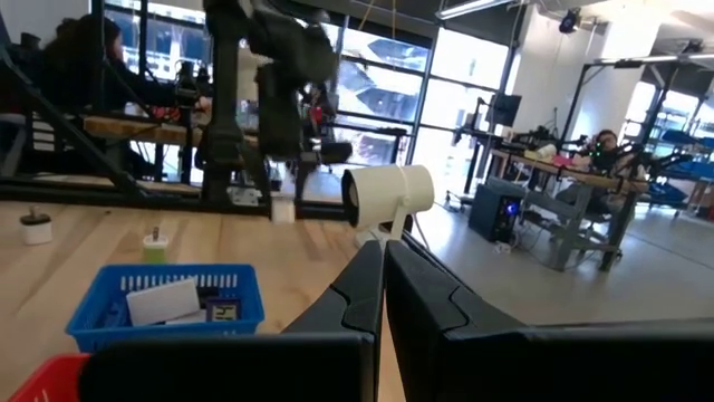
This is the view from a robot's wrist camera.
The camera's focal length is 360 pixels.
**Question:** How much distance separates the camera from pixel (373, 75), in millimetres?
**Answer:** 4254

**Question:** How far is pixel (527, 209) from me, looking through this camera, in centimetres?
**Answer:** 342.1

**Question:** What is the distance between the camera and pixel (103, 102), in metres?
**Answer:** 1.595

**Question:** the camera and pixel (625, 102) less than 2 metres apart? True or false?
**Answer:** False

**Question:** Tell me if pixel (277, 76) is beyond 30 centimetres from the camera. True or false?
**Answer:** True

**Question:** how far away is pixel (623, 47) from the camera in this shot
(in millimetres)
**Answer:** 3878

